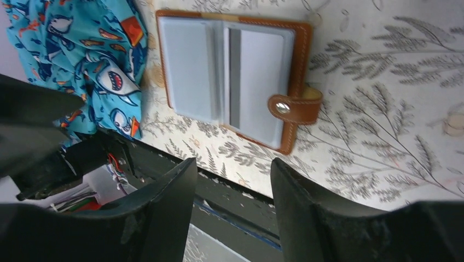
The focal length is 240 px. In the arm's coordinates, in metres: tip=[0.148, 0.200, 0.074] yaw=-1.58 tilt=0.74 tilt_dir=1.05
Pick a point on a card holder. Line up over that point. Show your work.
Card holder: at (234, 57)
Spot straight below the gripper: (279, 126)
Gap right in the picture ≈ -0.045 m
Gap up in the picture ≈ 0.048 m
Picture right, in the arm's axes = (cos(yaw), sin(yaw)) = (cos(-1.58), sin(-1.58)) = (-0.009, -1.000)
Picture up, in the arm's axes = (-sin(yaw), cos(yaw)) = (1.000, -0.009)
Move = gap right × picture right + gap up × picture up = -0.045 × (-0.009, -1.000) + 0.048 × (1.000, -0.009) = (0.048, 0.045) m
New position = tip + move = (0.148, 0.200) + (0.048, 0.045) = (0.196, 0.245) m
Distance to move = √(0.048² + 0.045²) = 0.066 m
Lined up to begin with (within 0.02 m)? 0.066 ≥ 0.02, so no
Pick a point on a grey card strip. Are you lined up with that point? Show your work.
Grey card strip: at (236, 33)
Spot straight below the gripper: (279, 126)
Gap right in the picture ≈ -0.044 m
Gap up in the picture ≈ 0.066 m
Picture right, in the arm's axes = (cos(yaw), sin(yaw)) = (cos(-1.58), sin(-1.58)) = (-0.009, -1.000)
Picture up, in the arm's axes = (-sin(yaw), cos(yaw)) = (1.000, -0.009)
Move = gap right × picture right + gap up × picture up = -0.044 × (-0.009, -1.000) + 0.066 × (1.000, -0.009) = (0.066, 0.043) m
New position = tip + move = (0.148, 0.200) + (0.066, 0.043) = (0.214, 0.243) m
Distance to move = √(0.066² + 0.043²) = 0.079 m
Lined up (within 0.02 m)? 0.079 ≥ 0.02, so no
